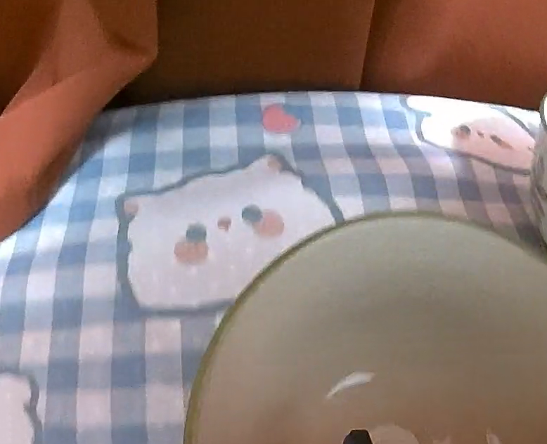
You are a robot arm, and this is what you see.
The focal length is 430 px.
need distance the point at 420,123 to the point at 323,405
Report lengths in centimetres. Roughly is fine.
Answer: ~20 centimetres
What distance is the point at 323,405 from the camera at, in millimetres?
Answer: About 112 millimetres from the camera.
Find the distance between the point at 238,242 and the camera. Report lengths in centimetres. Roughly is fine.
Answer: Roughly 19 centimetres from the viewpoint.
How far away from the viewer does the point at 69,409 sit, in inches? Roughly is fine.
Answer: Somewhere near 6 inches.
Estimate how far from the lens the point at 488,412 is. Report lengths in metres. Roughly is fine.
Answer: It's about 0.11 metres away.
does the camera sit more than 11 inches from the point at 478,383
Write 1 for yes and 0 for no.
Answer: 0
